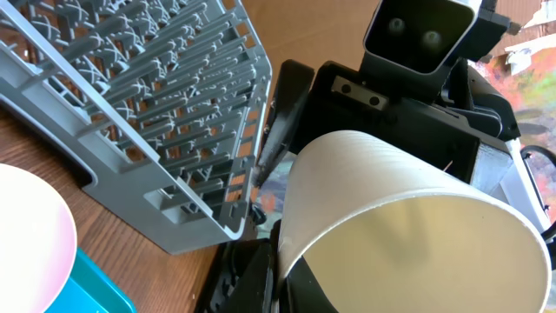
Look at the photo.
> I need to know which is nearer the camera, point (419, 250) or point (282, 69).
It's point (419, 250).
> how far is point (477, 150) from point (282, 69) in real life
Somewhere around 0.117 m.
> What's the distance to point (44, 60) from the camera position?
The camera is 0.212 m from point (44, 60).
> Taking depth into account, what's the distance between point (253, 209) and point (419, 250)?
They're about 0.506 m apart.
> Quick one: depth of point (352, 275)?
Depth: 0.132 m.
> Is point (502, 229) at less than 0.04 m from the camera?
nope
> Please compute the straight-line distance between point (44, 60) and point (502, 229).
Straight line: 0.295 m.
